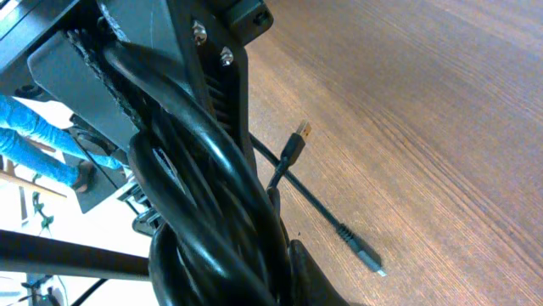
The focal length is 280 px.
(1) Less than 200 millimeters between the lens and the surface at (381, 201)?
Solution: no
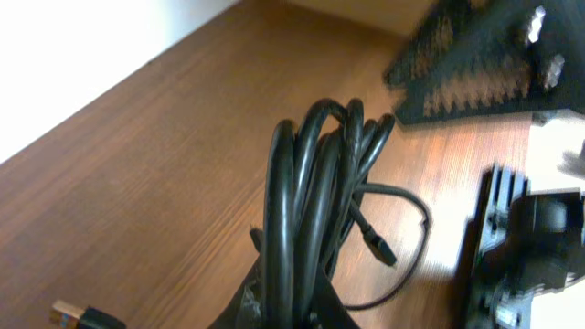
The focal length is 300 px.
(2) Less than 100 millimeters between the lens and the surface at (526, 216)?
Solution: no
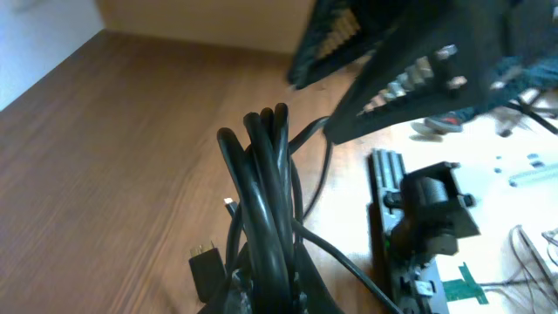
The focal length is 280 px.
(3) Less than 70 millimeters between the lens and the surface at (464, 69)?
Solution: no
